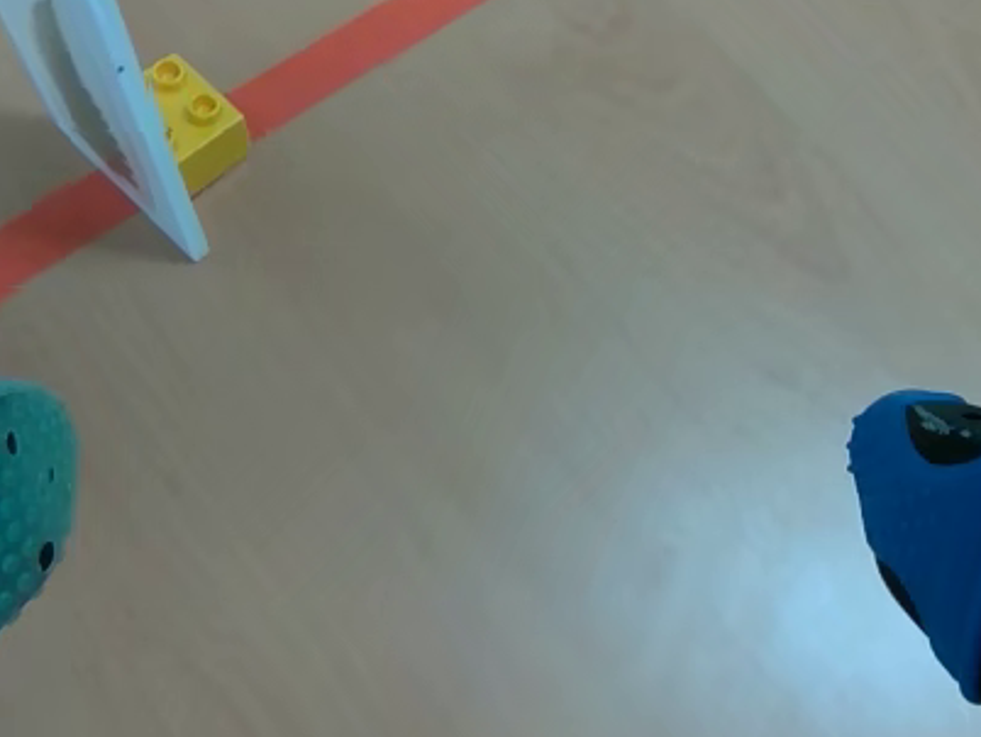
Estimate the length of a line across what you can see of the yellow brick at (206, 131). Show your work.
Actual size ≈ 3.7 cm
Endpoints: (177, 54), (223, 175)
Size in pixels = sqrt((223 - 177)^2 + (175 - 54)^2) = 129 px
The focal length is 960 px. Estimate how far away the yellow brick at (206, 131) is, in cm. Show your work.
Depth = focal length * actual size / size in pixels = 960 * 3.7 / 129 = 27.5 cm
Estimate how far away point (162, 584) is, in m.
0.26
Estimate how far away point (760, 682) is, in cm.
26.7
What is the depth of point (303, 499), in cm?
26.9
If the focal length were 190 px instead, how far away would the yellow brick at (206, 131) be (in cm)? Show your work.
Depth = focal length * actual size / size in pixels = 190 * 3.7 / 129 = 5.4 cm
